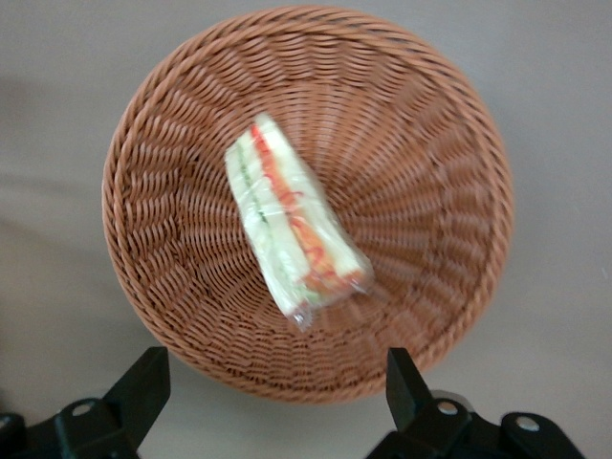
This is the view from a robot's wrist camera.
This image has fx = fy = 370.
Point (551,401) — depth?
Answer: About 36.5 cm.
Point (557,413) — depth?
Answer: About 36.9 cm.
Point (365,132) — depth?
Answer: About 28.3 cm.
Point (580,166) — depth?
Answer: About 29.4 cm.
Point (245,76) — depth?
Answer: About 26.1 cm.
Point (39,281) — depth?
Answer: About 35.0 cm.
